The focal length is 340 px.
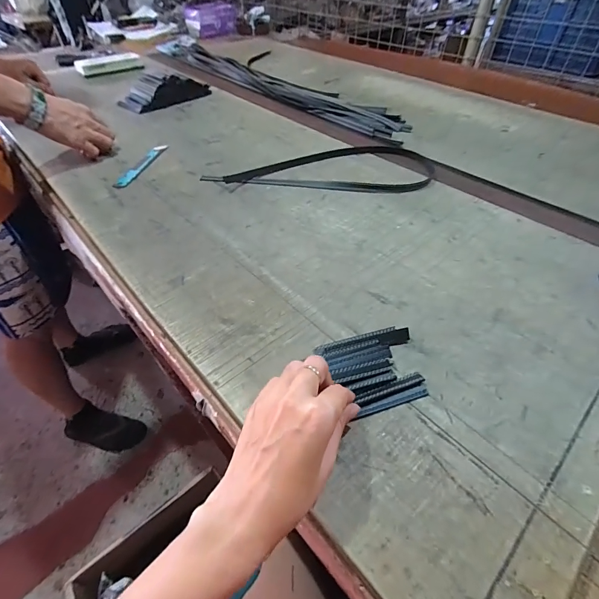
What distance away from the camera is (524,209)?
536 mm

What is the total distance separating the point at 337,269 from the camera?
0.441 metres

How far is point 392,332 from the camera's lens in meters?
0.357

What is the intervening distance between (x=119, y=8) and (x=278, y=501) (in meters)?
2.397

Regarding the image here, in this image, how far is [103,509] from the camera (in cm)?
100.3

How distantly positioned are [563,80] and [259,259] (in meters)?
2.291

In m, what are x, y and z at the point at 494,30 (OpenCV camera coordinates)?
(1.087, -1.497, 1.891)

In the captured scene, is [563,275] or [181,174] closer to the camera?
[563,275]

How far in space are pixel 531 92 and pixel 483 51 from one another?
4.128ft

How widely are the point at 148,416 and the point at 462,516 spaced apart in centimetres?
114.9

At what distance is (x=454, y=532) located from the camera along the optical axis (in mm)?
243

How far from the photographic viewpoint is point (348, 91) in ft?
3.158

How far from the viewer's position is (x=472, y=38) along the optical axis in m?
1.188

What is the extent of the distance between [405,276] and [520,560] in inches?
11.32

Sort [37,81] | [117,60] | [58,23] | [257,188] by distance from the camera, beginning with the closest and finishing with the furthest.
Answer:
[257,188] → [37,81] → [117,60] → [58,23]

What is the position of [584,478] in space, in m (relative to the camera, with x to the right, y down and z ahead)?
(0.225, 0.141, 0.268)

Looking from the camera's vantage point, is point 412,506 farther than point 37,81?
No

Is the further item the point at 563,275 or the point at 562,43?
the point at 562,43

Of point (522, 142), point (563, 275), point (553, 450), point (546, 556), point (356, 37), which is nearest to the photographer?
point (546, 556)

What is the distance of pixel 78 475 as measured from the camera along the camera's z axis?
1.040m

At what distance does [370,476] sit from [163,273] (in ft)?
1.079

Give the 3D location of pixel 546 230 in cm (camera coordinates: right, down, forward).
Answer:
(36.7, -10.2, 50.4)

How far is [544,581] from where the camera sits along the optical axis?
225 mm
